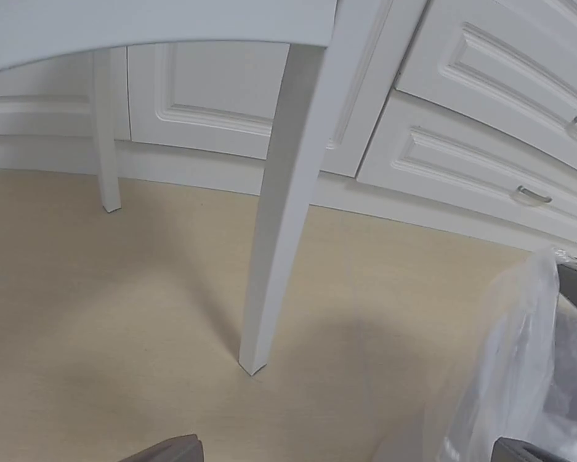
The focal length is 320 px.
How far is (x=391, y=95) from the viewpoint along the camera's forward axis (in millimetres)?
477

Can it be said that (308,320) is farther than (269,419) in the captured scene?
Yes

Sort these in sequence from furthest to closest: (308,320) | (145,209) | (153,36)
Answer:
(145,209) > (308,320) > (153,36)

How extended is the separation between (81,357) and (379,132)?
54.2 cm

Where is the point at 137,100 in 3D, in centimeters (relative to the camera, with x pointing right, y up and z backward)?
(-24.3, 21.2, -49.0)

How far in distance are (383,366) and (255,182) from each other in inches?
15.76

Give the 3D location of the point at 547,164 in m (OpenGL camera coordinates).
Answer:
(0.517, 0.158, -0.523)

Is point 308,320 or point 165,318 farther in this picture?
point 308,320

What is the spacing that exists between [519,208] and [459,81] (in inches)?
13.99

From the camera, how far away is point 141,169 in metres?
0.588

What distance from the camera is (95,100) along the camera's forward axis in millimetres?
402

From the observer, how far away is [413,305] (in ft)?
1.628

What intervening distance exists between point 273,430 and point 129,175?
0.519 meters

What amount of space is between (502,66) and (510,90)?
0.149 ft

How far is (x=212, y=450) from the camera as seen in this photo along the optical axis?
29.0 centimetres

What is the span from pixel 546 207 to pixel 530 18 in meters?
0.435

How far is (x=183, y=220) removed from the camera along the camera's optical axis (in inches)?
21.44

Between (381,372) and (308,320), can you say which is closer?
(381,372)

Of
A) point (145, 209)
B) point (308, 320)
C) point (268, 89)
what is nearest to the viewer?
point (308, 320)

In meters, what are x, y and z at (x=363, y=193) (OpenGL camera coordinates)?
(0.144, 0.077, -0.620)

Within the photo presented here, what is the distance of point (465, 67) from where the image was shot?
1.392ft

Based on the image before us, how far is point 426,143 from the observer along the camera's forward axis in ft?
1.739

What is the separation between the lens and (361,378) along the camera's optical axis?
38.3cm
